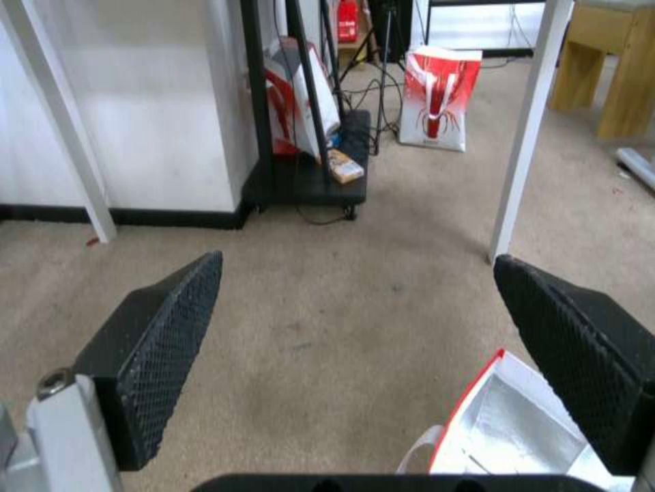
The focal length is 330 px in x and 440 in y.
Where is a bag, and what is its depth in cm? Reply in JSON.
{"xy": [440, 76], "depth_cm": 135.6}
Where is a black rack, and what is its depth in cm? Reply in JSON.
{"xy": [278, 182], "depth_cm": 114.8}
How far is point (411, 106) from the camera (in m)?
1.45
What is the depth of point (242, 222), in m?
1.11
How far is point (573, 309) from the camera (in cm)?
8.8
